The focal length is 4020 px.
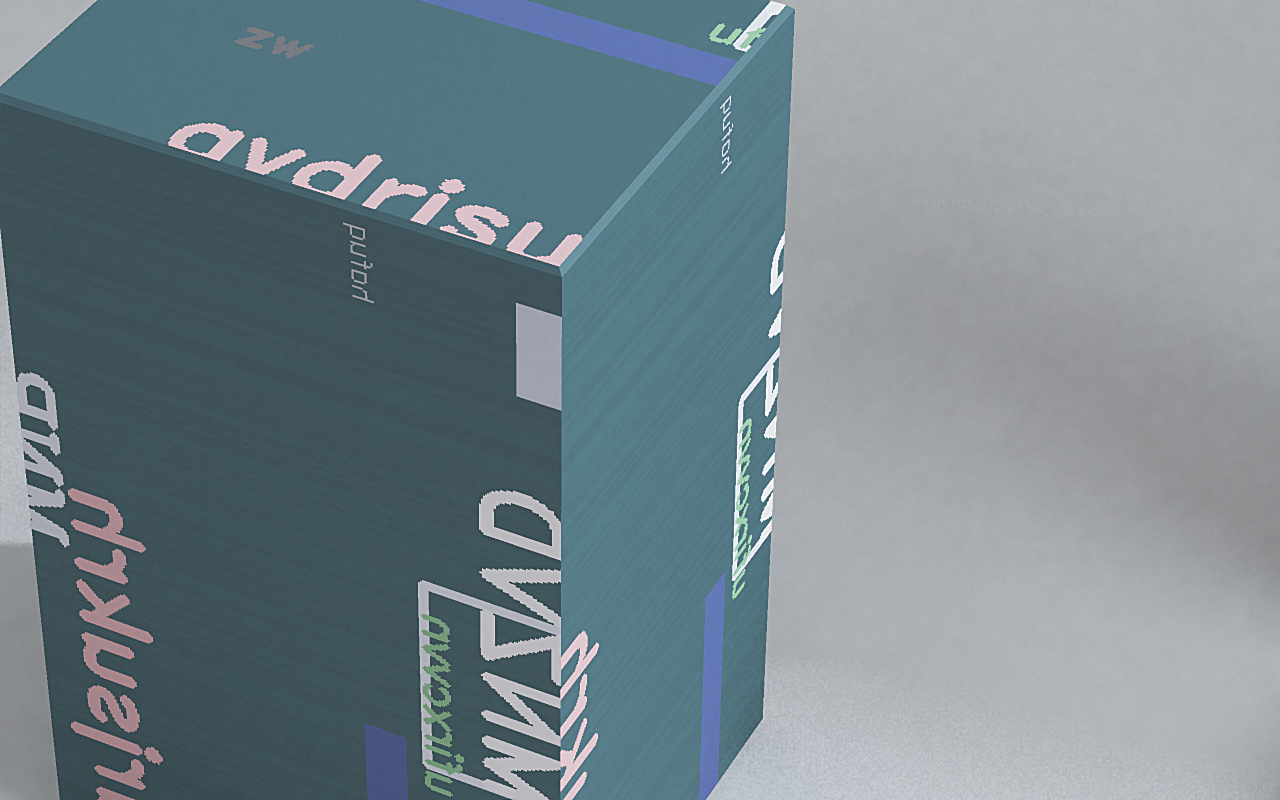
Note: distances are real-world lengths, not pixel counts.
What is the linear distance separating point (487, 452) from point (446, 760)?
5.5 cm

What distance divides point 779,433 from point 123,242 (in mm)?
171

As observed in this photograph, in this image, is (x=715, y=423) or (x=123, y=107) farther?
(x=715, y=423)

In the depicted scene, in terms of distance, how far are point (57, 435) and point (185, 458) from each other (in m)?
0.020

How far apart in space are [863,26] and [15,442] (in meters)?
0.187

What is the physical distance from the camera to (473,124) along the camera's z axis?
0.490 metres

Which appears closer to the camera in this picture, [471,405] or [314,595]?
[471,405]

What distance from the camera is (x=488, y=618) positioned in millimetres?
506

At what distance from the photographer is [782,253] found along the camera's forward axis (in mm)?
536

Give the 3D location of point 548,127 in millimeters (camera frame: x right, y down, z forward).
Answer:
(-11, -33, 489)

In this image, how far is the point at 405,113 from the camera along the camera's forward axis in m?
0.491

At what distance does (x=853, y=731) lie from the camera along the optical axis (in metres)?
0.588

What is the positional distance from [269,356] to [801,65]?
0.247 meters

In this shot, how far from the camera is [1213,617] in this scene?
609 millimetres

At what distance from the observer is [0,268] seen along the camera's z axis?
674mm

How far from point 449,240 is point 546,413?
0.081ft

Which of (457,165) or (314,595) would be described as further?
(314,595)

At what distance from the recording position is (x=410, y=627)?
0.513 meters

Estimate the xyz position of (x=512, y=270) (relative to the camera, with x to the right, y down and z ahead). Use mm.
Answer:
(-15, -15, 470)

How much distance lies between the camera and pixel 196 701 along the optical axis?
54.2cm

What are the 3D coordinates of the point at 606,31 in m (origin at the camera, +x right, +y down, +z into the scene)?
(-0.004, -0.046, 0.506)
